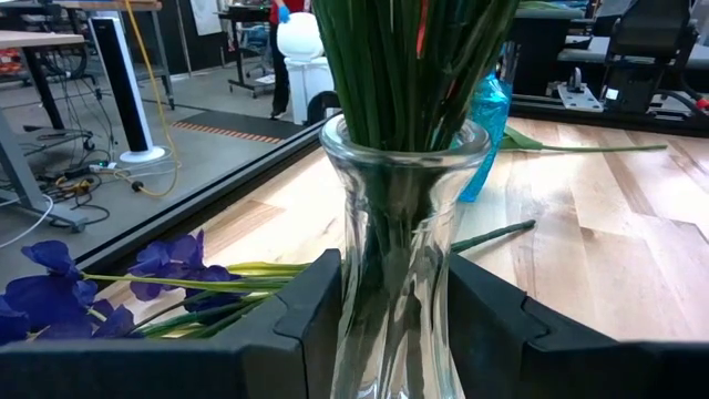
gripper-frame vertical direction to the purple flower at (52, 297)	down
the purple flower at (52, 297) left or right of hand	left
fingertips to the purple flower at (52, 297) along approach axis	16 mm
